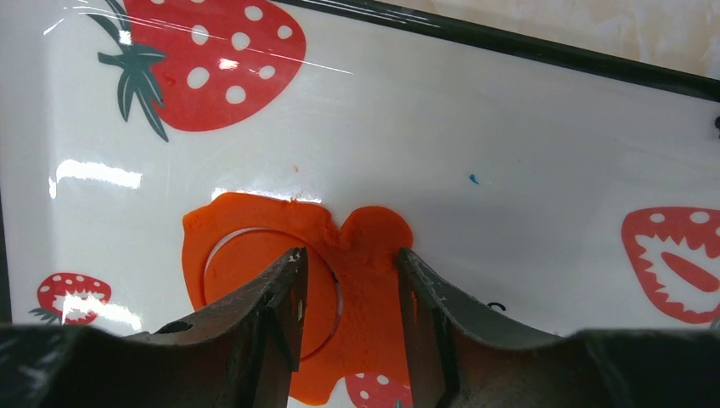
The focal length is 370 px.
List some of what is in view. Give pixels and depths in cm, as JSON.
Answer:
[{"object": "round wrapper disc", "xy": [250, 255], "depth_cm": 16.1}, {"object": "white strawberry mat", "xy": [510, 153], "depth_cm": 13.7}, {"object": "orange-red dough", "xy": [369, 247], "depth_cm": 15.3}]

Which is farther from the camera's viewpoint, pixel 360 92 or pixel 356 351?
pixel 356 351

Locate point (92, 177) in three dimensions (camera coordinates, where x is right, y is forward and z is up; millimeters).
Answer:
(-121, 165, 13)

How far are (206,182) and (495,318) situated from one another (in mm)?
128

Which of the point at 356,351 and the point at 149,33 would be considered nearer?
the point at 149,33

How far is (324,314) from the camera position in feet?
0.537

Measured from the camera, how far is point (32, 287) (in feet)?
0.612

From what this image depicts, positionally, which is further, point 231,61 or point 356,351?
point 356,351

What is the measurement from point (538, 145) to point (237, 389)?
0.412 feet

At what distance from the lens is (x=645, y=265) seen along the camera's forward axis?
14.2 centimetres

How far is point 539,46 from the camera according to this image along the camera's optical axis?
127mm

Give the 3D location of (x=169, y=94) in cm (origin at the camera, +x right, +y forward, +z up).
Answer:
(-7.8, 14.9, 4.6)

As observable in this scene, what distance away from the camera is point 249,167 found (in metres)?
0.153

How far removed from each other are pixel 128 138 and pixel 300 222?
83mm

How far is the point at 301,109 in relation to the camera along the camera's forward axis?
0.471 feet

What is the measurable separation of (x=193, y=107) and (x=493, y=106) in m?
0.118

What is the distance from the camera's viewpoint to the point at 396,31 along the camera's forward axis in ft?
0.432

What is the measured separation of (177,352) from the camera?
0.139ft
